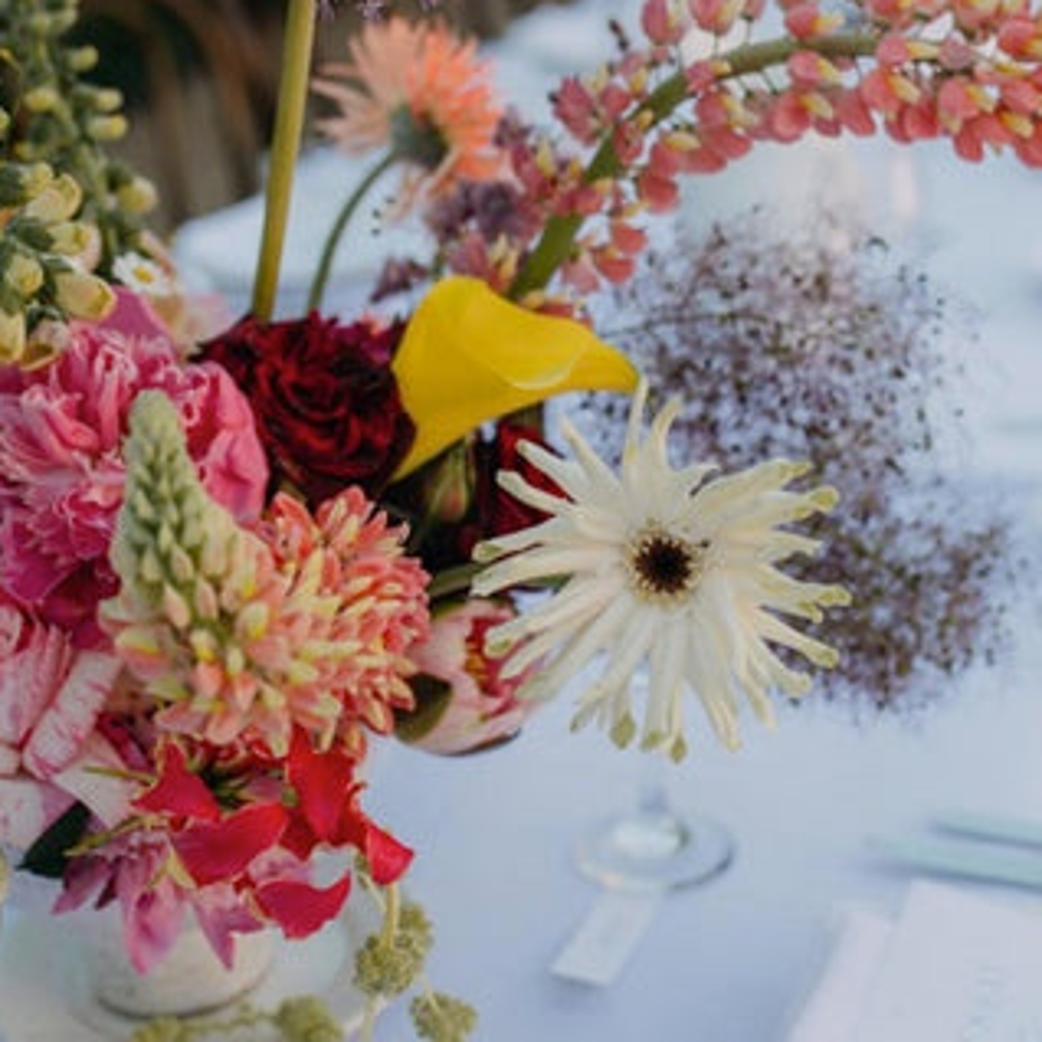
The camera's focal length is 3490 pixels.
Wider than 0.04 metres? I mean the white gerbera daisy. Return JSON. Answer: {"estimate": true}
